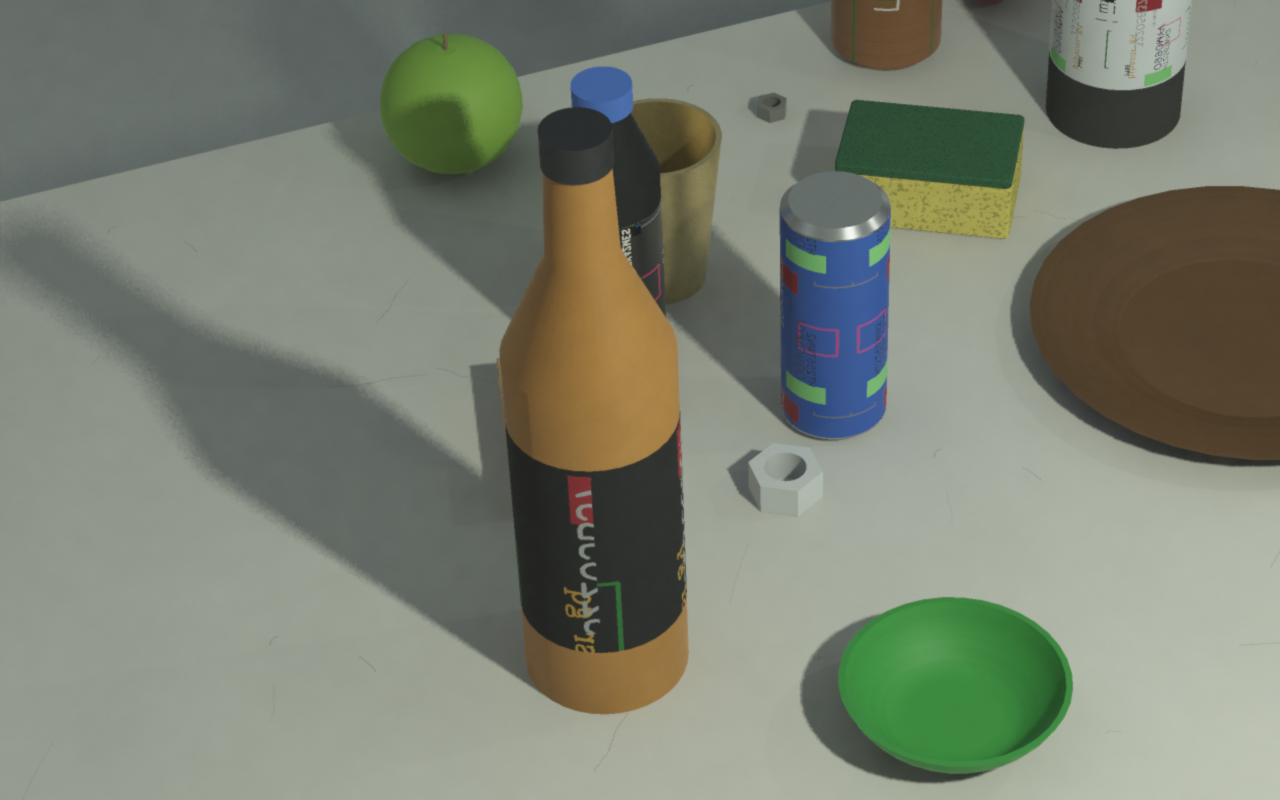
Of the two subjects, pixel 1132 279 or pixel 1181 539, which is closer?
pixel 1181 539

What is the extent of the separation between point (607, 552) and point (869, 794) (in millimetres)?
160

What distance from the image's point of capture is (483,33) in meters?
3.445

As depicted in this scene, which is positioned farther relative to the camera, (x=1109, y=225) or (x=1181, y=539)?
(x=1109, y=225)

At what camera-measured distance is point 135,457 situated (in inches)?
60.25

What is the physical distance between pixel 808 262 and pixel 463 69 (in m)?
0.296

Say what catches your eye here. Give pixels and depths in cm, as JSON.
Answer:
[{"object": "nut", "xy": [771, 107], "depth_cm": 172.3}, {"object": "sponge", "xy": [937, 164], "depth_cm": 162.4}]

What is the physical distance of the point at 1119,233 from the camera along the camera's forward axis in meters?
1.616

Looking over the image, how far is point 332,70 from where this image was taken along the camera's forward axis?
3.400 metres

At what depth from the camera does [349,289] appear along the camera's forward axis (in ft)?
5.335

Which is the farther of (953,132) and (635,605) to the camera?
(953,132)

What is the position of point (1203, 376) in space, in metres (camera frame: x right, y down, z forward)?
(0.286, -0.012, 1.541)

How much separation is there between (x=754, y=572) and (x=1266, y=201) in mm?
382

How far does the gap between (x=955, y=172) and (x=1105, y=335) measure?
0.126m

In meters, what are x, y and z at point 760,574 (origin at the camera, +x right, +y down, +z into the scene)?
(0.058, 0.083, 1.451)

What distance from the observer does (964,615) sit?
1.394 meters

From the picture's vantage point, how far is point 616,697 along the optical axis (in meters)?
1.379

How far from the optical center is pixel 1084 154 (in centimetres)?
169.3
